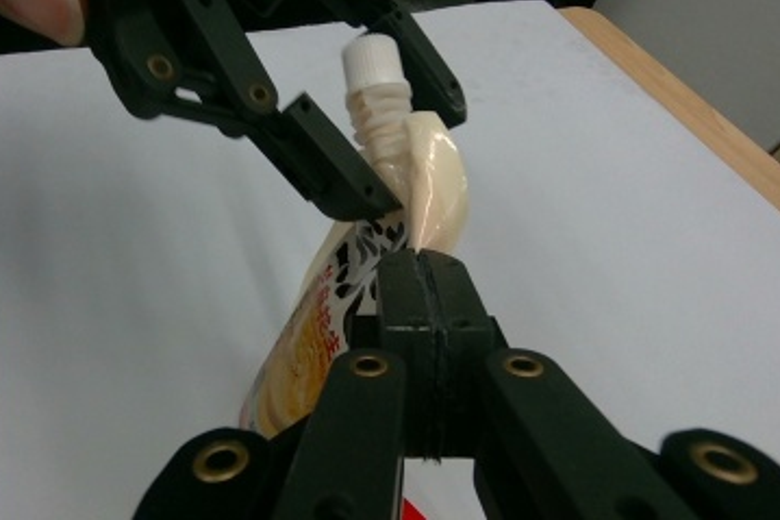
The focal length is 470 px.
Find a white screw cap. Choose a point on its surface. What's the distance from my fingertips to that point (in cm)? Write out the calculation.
Where the fingertips would meet: at (412, 285), depth ≈ 11.2 cm
White screw cap: at (370, 53), depth ≈ 11.7 cm
Forward = object depth − fingertip depth = 11.7 − 11.2 = 0.5 cm
Right of the fingertips ≈ -1.0 cm
Down from the fingertips ≈ -5.8 cm
Straight-line distance = √(forward² + right² + down²) = √(0.5² + (-1.0)² + (-5.8)²) = 5.9 cm
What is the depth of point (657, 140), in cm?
37.5
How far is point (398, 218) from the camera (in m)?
0.12
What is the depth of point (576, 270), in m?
0.29
